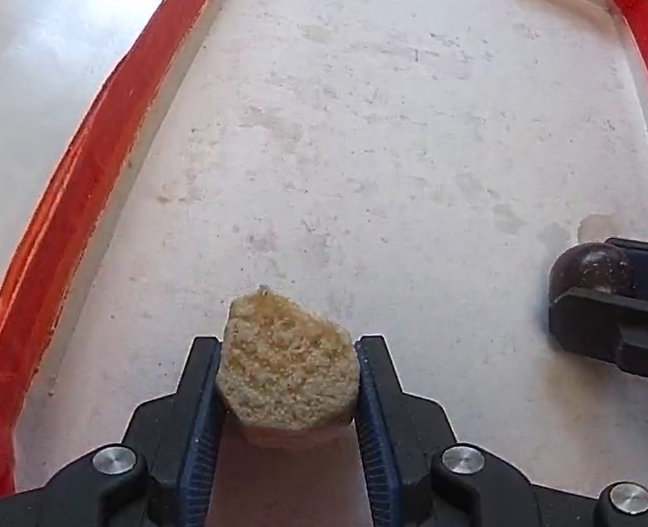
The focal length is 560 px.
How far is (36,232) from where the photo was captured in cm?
10.7

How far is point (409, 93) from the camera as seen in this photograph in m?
0.19

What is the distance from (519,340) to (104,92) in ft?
0.43

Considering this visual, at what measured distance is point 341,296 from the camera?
0.488ft

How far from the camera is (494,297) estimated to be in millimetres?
160

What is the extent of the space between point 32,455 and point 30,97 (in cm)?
11.0

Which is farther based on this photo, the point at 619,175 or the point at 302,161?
the point at 619,175

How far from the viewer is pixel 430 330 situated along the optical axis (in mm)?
150

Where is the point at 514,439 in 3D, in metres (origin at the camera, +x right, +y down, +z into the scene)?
(0.051, 0.048, 0.141)

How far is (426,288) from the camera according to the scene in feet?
0.51

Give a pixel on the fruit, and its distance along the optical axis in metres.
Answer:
(589,270), 0.147 metres

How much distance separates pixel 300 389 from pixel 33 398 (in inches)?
2.60

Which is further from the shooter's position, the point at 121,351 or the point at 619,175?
the point at 619,175

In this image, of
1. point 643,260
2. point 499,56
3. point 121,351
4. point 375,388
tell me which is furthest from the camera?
point 499,56

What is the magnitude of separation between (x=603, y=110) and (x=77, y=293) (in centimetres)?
21.6

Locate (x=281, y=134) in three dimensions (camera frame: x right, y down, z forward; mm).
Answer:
(-13, -40, 170)

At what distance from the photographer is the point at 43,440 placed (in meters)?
0.11

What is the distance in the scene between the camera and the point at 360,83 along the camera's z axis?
188 mm
